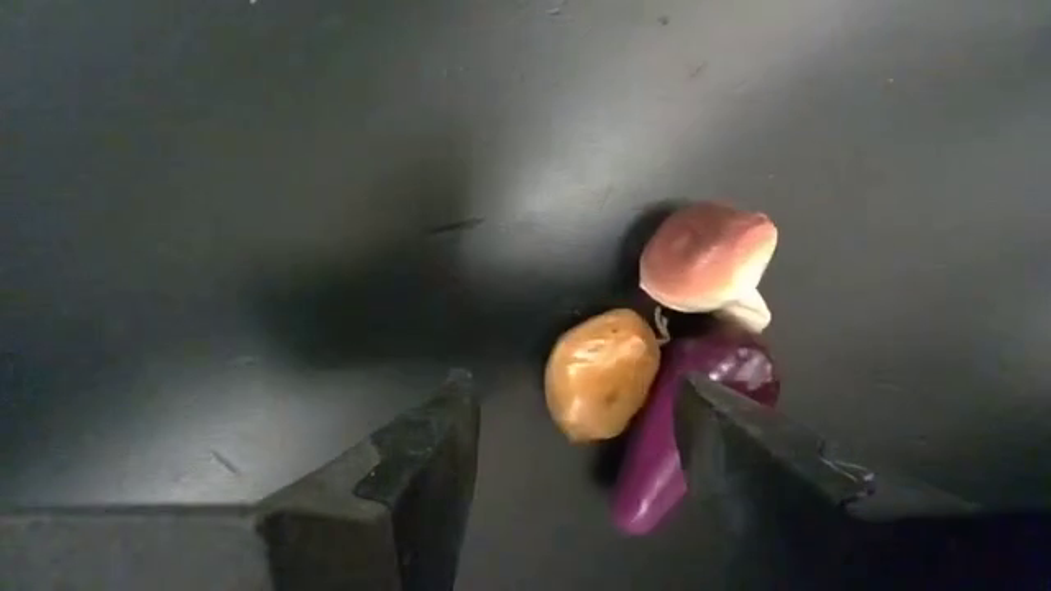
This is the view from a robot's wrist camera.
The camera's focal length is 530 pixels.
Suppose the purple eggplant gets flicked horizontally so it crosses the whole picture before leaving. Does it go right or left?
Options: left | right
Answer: left
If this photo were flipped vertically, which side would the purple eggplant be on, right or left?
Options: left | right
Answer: right
